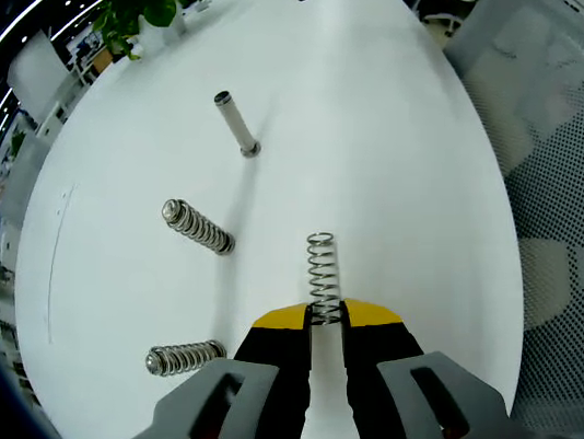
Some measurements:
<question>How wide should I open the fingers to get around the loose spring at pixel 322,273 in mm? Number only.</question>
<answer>19</answer>
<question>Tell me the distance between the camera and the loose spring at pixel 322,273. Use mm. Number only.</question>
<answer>134</answer>
